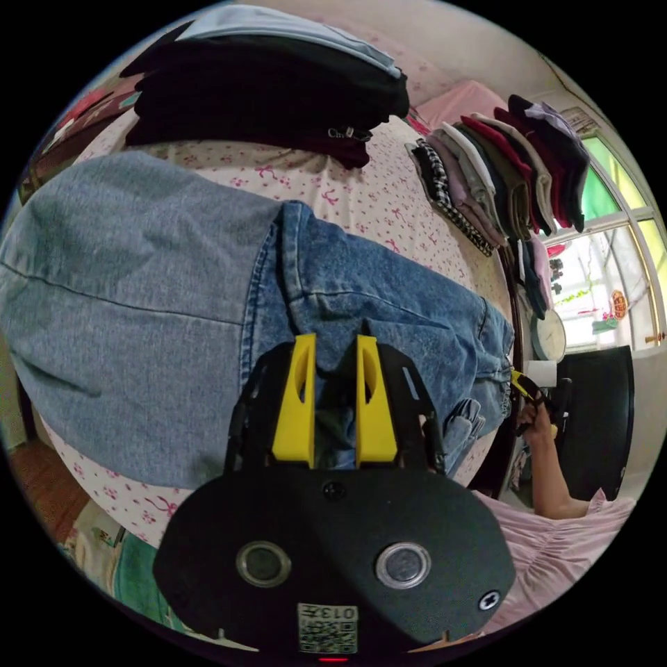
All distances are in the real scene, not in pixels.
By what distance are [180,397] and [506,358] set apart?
70.8 centimetres

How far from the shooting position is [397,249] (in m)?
0.305

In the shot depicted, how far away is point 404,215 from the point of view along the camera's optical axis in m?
0.333

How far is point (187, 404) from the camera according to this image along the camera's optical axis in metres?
0.136

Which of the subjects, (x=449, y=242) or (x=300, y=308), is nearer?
(x=300, y=308)

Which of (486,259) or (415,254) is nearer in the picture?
(415,254)

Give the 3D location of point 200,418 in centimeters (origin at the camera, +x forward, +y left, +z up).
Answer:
(14.0, 12.0, -7.1)

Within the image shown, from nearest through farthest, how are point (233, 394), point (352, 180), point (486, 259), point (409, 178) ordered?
point (233, 394) < point (352, 180) < point (409, 178) < point (486, 259)

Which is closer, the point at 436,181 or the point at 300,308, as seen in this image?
the point at 300,308

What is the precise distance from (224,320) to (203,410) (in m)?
0.083

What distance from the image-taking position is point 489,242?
51.6 centimetres

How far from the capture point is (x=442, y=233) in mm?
406

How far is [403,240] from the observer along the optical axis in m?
0.318

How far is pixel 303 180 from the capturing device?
9.02 inches

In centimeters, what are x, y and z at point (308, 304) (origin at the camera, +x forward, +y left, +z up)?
(17.9, 2.5, 3.1)

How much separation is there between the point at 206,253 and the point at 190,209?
6.1cm

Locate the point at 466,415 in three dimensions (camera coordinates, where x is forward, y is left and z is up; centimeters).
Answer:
(20.9, -16.9, -9.9)

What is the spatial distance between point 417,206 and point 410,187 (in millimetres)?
59

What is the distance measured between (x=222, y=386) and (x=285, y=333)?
78mm

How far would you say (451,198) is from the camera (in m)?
0.385

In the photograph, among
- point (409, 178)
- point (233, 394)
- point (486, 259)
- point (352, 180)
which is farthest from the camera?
point (486, 259)

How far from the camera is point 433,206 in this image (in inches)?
16.03

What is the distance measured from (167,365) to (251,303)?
97mm
